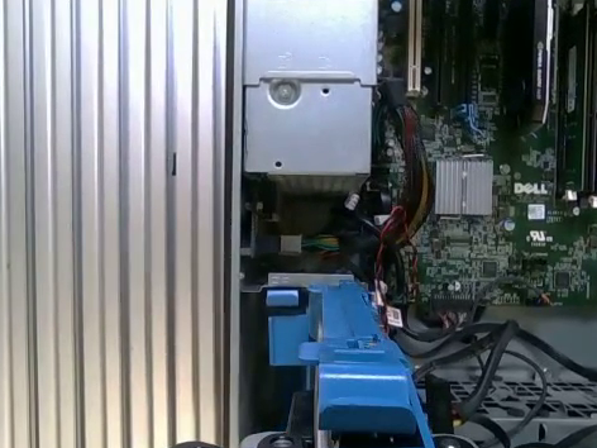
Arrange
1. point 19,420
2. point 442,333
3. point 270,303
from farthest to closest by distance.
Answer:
point 19,420
point 442,333
point 270,303

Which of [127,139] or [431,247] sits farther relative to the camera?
[127,139]

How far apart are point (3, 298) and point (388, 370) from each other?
1.326 ft

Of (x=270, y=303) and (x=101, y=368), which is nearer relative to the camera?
(x=270, y=303)

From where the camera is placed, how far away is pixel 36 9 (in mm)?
420

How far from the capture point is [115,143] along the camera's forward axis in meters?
0.416

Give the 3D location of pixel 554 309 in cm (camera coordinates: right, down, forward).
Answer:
(20.8, 7.0, 39.8)

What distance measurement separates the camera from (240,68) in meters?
0.249

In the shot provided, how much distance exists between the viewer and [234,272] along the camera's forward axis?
0.244 metres

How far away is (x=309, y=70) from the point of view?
0.821 ft

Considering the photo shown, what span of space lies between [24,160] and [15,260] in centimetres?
8.2

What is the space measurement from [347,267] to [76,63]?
27.9 centimetres

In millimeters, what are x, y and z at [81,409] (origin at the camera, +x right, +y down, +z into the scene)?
(-182, 155, 411)

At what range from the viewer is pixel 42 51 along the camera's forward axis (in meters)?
0.419

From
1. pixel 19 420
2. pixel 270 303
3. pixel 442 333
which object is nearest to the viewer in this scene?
pixel 270 303

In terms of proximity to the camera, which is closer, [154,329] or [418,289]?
[418,289]

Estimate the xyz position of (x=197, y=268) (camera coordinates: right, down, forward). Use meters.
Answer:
(-0.083, 0.038, 0.415)

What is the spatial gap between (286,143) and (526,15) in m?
0.212

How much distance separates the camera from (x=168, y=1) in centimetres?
42.1

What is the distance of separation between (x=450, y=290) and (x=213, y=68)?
26.2 cm

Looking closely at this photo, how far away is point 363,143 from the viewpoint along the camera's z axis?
9.84 inches

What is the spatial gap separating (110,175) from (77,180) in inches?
1.09

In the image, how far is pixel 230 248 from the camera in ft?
0.804
